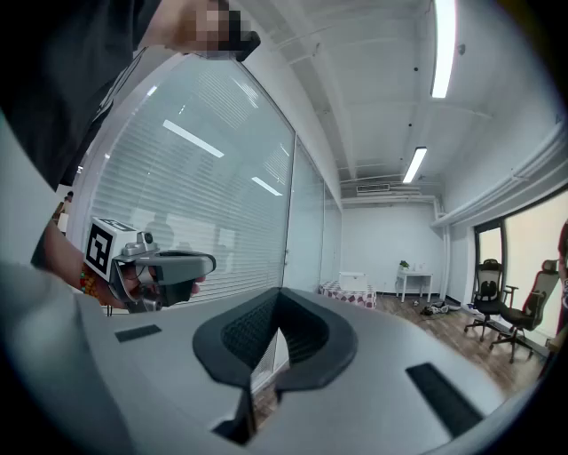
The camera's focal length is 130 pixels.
shallower of the spot at pixel (292, 219) and the spot at pixel (405, 212) - The spot at pixel (292, 219)
the spot at pixel (182, 177) or the spot at pixel (356, 267) nearer camera - The spot at pixel (182, 177)
the spot at pixel (356, 267) to the spot at pixel (214, 163) straight line - 423.3 centimetres
front-most of the spot at pixel (295, 254), the spot at pixel (214, 163) - The spot at pixel (214, 163)
the spot at pixel (214, 253) depth - 53.5 centimetres
